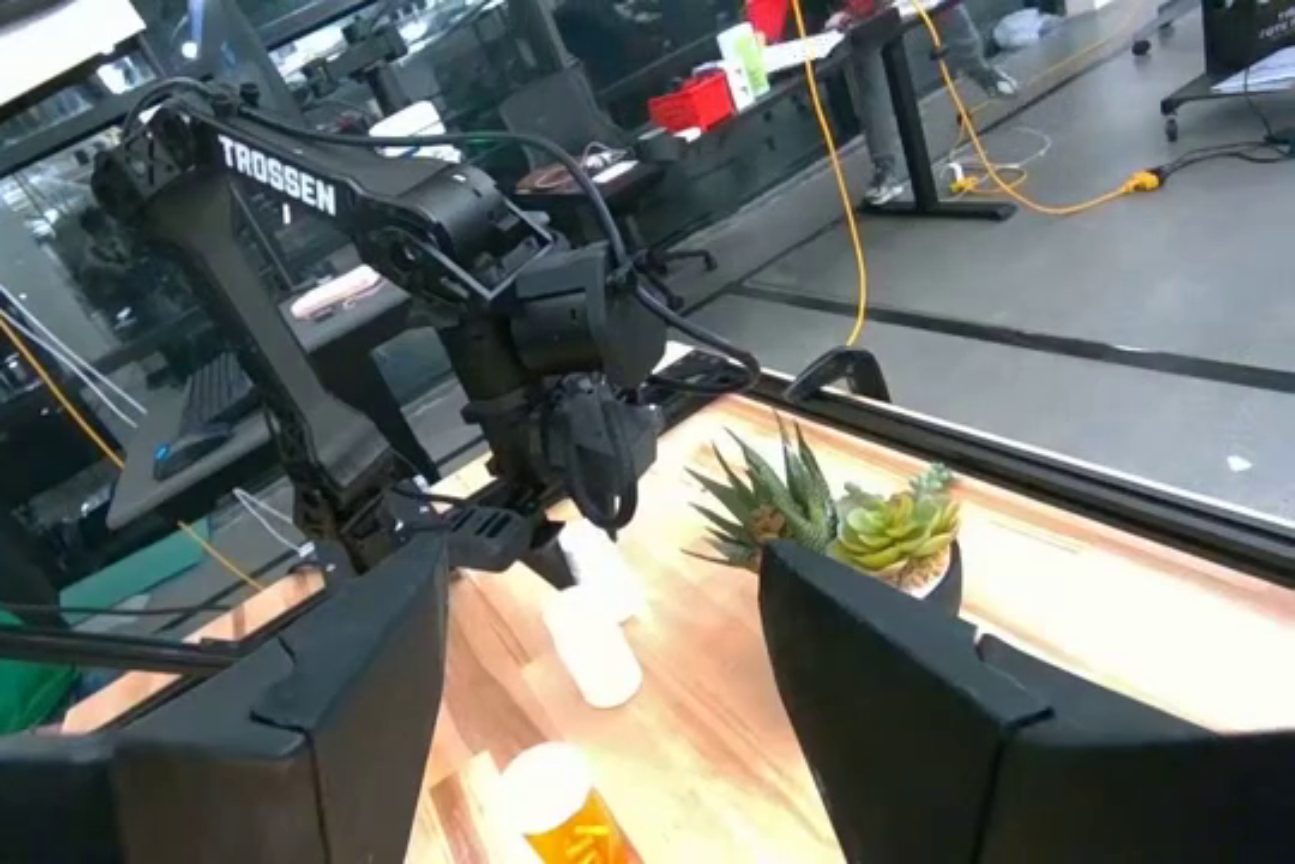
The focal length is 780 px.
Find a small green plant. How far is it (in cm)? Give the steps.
Position in the image: (898, 529)
Opposite edges: (839, 510), (956, 534)
Size in the image = √((956 − 839)² + (534 − 510)²) = 119 px
Physical size ≈ 5.8 cm
Distance from the camera = focal length × physical size / size in the image = 780 × 5.8 / 119 = 38.0 cm
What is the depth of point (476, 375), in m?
0.46
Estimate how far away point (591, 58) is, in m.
3.47
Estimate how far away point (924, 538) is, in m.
0.38
